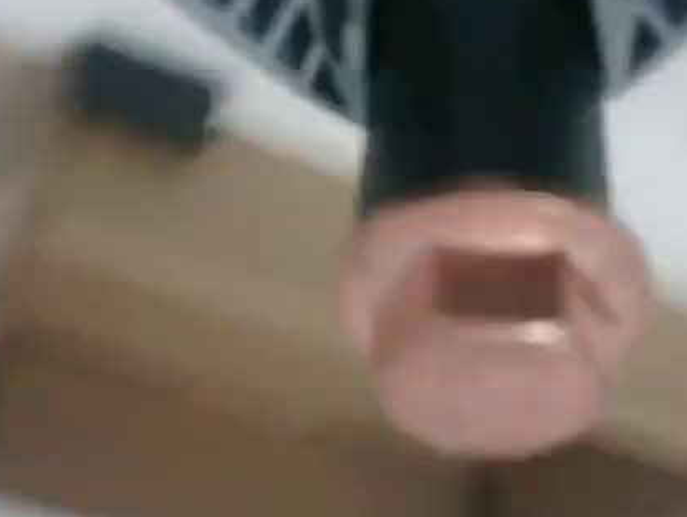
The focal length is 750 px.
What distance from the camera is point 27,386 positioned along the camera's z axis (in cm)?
36.3

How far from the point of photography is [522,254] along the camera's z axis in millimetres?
91

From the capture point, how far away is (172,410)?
341 millimetres

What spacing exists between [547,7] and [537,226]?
0.118ft

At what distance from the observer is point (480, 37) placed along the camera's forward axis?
102 millimetres

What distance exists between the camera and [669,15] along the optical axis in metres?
0.098

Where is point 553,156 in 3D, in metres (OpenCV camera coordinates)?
(0.027, -0.013, 0.095)

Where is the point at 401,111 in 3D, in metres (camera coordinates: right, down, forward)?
(0.008, -0.021, 0.104)

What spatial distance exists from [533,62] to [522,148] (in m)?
0.015

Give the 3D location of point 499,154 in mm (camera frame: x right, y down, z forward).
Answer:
(20, -13, 94)

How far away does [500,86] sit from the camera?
98mm

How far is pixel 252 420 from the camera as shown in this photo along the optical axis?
13.07 inches

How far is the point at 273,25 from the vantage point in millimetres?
105

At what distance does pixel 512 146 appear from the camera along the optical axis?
94 mm

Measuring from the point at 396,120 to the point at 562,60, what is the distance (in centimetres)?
2.5
